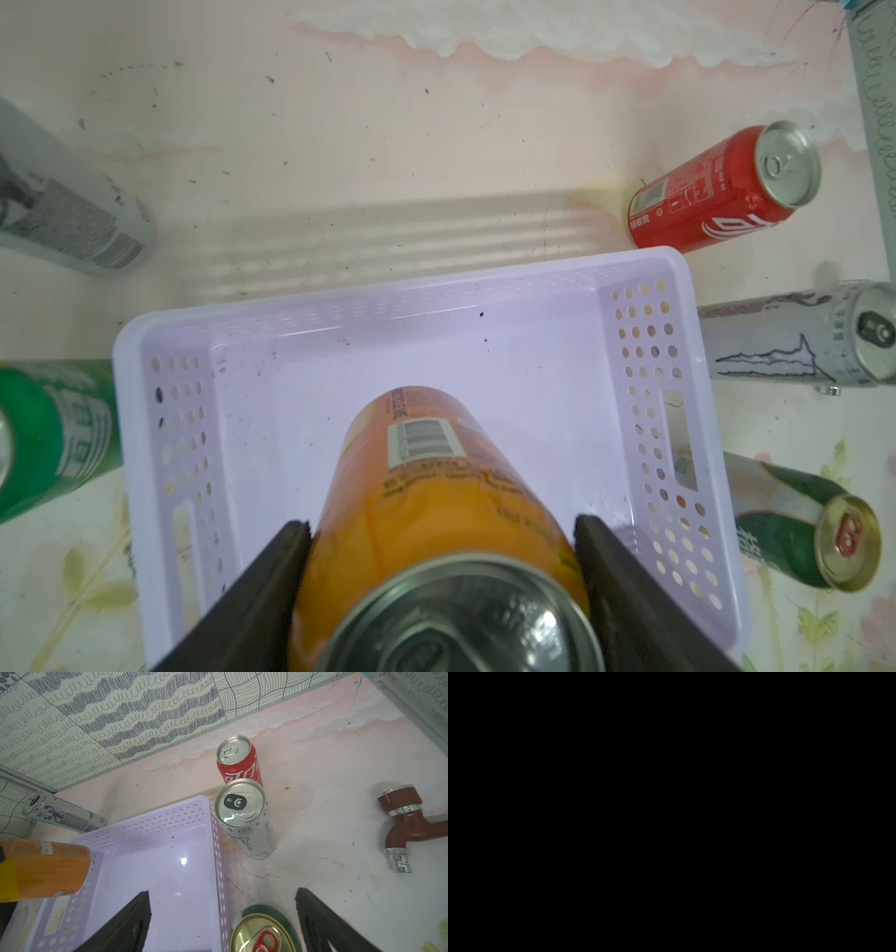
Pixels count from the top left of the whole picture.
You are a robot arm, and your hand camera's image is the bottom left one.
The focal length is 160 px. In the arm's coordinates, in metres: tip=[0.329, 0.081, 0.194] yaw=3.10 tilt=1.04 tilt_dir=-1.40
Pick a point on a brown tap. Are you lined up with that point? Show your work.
Brown tap: pixel (402, 821)
Going straight down, the gripper lands at: (261, 905)
Offset right in the image ≈ 0.199 m
Offset up in the image ≈ 0.090 m
Image right, in the arm's axes = (cos(yaw), sin(yaw)) = (cos(3.10), sin(3.10)) = (-0.999, 0.042)
Image up, in the arm's axes = (-sin(yaw), cos(yaw)) = (-0.042, -0.999)
Move = offset right × image right + offset up × image up = 0.199 × (-0.999, 0.042) + 0.090 × (-0.042, -0.999) = (-0.203, -0.082) m
New position = tip + move = (0.329, 0.081) + (-0.203, -0.082) = (0.126, -0.001) m
Length of the move = √((-0.203)² + (-0.082)²) = 0.219 m
Lined up (within 0.02 m)? 0.219 ≥ 0.02, so no
